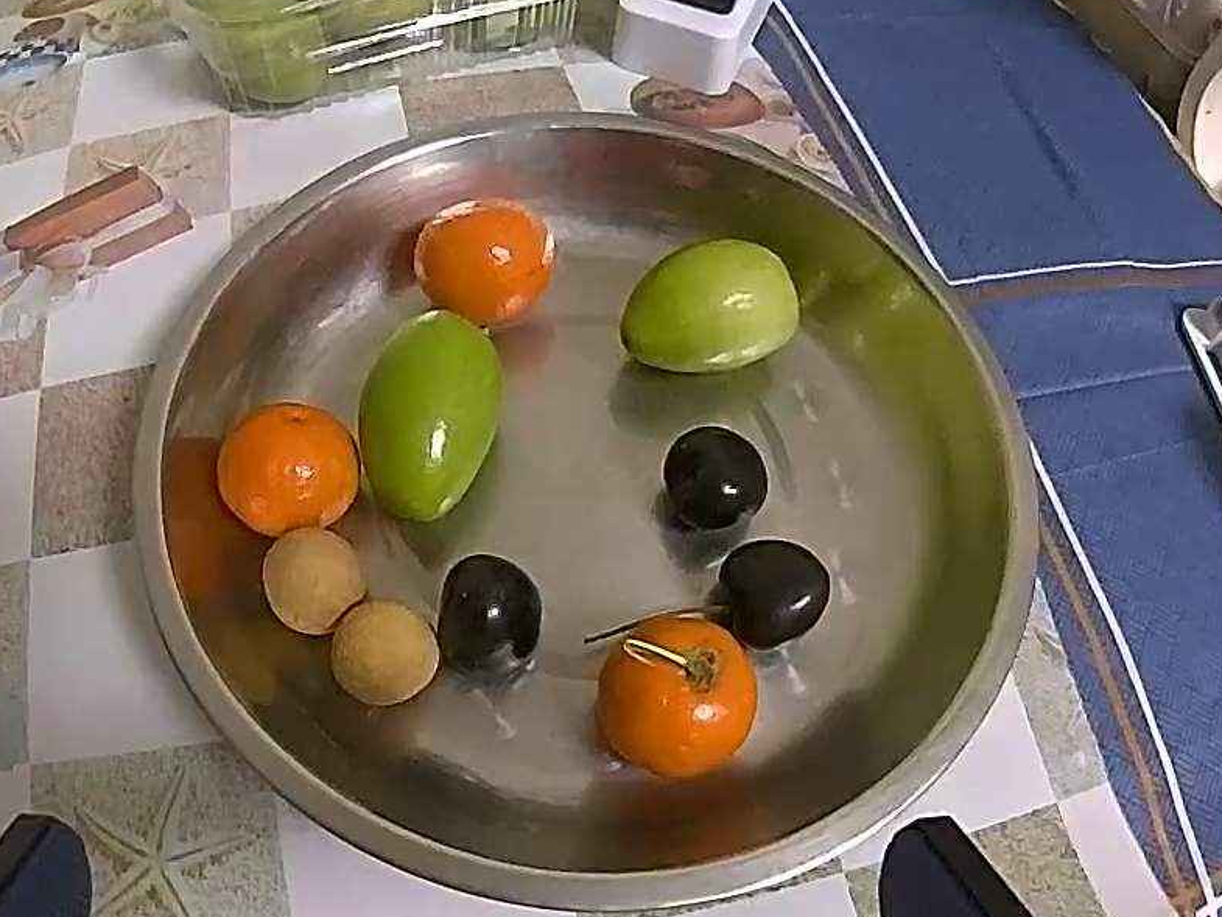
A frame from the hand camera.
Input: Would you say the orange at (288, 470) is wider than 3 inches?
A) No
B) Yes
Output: A
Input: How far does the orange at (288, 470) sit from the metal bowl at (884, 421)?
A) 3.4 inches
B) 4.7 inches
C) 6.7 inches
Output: C
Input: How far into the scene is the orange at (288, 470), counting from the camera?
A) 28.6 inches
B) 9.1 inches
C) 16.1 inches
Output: B
